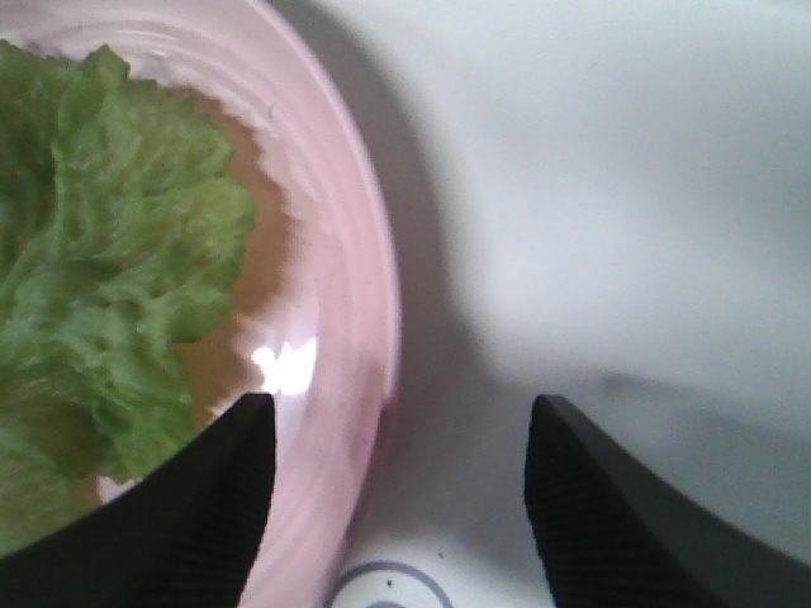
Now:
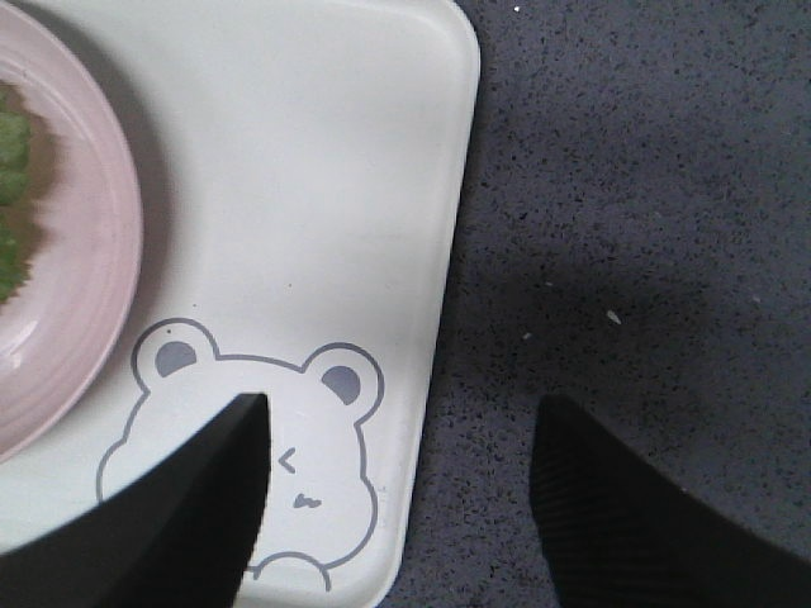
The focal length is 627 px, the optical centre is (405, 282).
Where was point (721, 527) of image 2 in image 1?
on the gripper
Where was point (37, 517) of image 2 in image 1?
out of view
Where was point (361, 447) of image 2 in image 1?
out of view
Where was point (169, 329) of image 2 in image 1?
[390, 580]
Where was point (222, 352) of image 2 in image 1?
out of view
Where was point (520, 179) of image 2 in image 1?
out of view
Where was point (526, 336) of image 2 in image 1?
out of view
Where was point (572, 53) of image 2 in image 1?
out of view
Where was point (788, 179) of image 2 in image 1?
out of view
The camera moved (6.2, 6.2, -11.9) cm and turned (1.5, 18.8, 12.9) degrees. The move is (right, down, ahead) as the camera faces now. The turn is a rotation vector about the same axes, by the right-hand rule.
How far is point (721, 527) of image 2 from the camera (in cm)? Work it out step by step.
Same point in image 1: it moves with the camera, so can't triangulate
Depth ≈ 7.6 cm
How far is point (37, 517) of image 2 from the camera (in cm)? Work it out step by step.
Same point in image 1: out of view, so can't triangulate
Depth ≈ 25.9 cm
